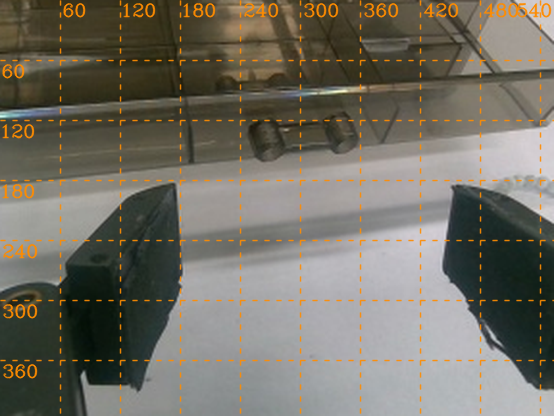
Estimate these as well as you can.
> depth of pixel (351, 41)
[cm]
18.3
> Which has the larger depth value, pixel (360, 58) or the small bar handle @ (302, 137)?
pixel (360, 58)
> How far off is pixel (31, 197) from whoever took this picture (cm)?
16.6
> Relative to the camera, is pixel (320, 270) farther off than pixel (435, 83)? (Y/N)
Y
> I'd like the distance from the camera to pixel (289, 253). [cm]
16.3
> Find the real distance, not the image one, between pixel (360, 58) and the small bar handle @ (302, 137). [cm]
6.9
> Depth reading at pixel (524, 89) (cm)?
15.1
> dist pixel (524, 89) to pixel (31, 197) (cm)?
19.3
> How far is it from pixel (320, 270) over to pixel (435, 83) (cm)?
7.7
